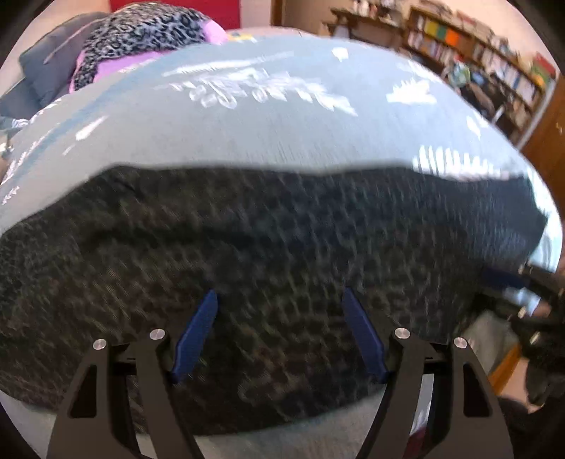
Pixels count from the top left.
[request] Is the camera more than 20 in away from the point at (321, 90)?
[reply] no
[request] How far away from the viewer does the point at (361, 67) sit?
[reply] It's about 0.390 m away.
